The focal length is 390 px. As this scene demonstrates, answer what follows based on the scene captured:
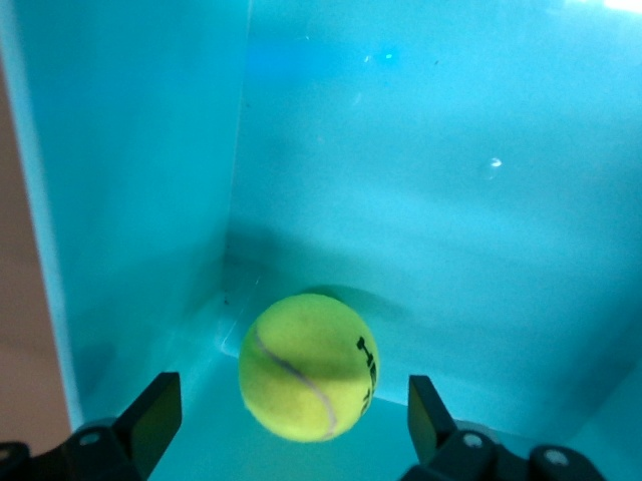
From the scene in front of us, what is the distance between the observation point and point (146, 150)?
11.5cm

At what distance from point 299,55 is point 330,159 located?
0.04m

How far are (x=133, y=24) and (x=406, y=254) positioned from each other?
0.14m

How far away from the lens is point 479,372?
21.3cm

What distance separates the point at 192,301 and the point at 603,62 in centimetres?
19.1

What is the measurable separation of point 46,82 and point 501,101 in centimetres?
14.5

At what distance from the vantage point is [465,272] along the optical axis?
0.19m

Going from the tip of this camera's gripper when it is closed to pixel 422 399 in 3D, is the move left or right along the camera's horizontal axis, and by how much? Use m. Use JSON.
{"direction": "right", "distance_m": 0.044}

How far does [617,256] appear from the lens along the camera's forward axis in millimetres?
170

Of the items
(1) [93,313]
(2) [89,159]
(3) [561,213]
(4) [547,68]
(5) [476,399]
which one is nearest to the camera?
(2) [89,159]

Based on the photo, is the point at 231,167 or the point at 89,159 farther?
the point at 231,167

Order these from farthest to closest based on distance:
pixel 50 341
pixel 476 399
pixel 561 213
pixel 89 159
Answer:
pixel 50 341, pixel 476 399, pixel 561 213, pixel 89 159

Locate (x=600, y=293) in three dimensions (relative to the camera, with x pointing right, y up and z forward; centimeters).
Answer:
(12.9, -2.4, 17.9)

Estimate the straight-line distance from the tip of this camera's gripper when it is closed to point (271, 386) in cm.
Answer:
1.2

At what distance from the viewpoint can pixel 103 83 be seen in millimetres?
91

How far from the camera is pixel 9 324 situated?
0.26 m

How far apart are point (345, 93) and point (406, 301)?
106mm

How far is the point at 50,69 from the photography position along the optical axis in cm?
7.7

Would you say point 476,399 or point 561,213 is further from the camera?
point 476,399

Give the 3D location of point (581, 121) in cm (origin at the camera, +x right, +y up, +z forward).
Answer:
(9.9, 4.6, 14.8)

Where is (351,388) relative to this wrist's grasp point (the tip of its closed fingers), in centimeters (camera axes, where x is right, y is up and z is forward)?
(2.3, -0.3, 0.1)

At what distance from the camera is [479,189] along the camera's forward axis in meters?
0.17

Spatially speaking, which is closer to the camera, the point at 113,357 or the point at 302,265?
the point at 113,357

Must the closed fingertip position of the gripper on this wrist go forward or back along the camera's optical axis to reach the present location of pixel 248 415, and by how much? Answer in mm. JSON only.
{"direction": "forward", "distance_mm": 43}

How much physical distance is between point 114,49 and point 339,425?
6.14 inches

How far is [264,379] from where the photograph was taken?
0.17 metres

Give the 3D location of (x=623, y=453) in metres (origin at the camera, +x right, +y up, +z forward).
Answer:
(0.144, -0.102, 0.185)
